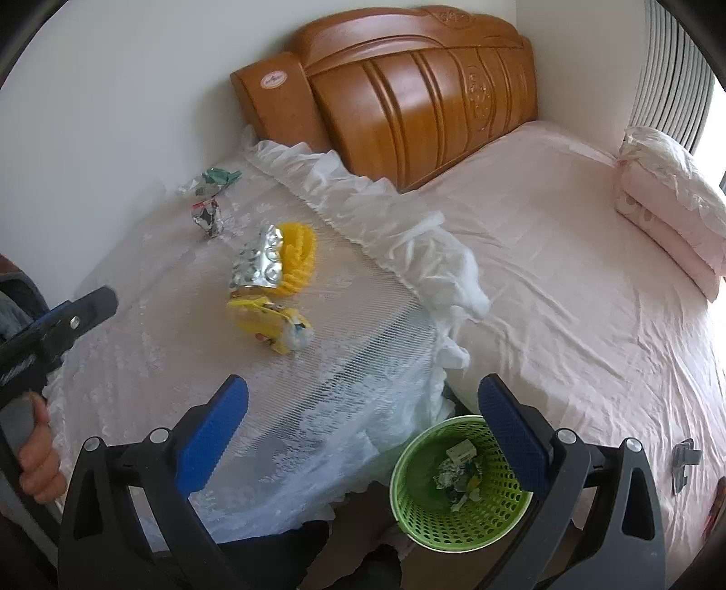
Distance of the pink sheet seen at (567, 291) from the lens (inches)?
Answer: 22.4
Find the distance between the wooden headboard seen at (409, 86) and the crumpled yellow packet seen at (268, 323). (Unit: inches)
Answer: 28.2
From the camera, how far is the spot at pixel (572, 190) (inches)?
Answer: 29.7
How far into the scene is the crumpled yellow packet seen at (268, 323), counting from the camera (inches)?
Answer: 9.4
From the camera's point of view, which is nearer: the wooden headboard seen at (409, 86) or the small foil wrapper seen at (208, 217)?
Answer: small foil wrapper
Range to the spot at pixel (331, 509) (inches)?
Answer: 23.5
